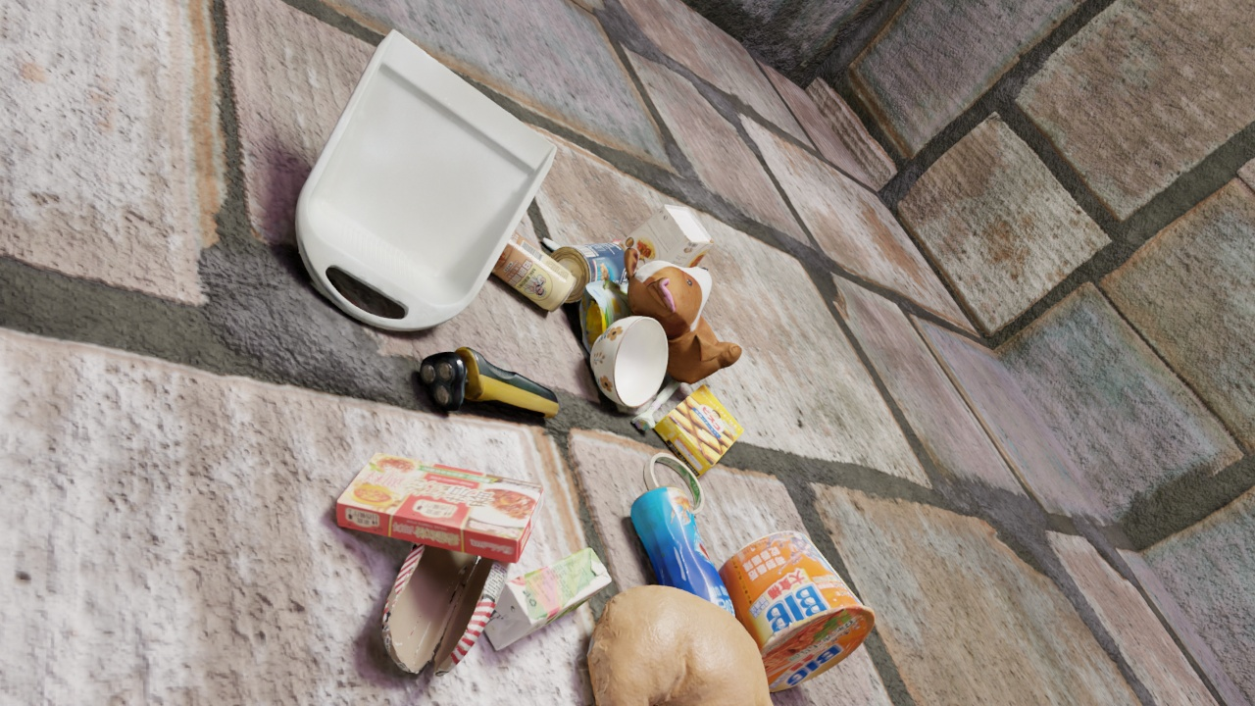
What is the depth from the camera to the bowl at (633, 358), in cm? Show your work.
Edge pixels: (629, 316), (629, 413)
Physical size across the view: about 12.0 cm
Size in pixels = 413 - 316 = 97 px
Focal length: about 900 px
Distance from the camera = focal length * physical size / size in pixels = 900 * 12.0 / 97 = 111.3 cm
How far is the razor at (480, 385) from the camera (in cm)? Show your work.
Edge pixels: (420, 381), (552, 391)
Physical size across the view: about 13.8 cm
Size in pixels = sqrt((552 - 420)^2 + (391 - 381)^2) = 132 px
Distance from the camera = focal length * physical size / size in pixels = 900 * 13.8 / 132 = 94.1 cm
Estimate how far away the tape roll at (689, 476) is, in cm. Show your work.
Edge pixels: (645, 465), (702, 498)
Physical size across the view: about 7.8 cm
Size in pixels = sqrt((702 - 645)^2 + (498 - 465)^2) = 66 px
Distance from the camera = focal length * physical size / size in pixels = 900 * 7.8 / 66 = 106.4 cm
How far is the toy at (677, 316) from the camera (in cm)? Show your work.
Edge pixels: (632, 247), (690, 384)
Physical size across the view: about 19.4 cm
Size in pixels = sqrt((690 - 632)^2 + (384 - 247)^2) = 149 px
Distance from the camera = focal length * physical size / size in pixels = 900 * 19.4 / 149 = 117.2 cm
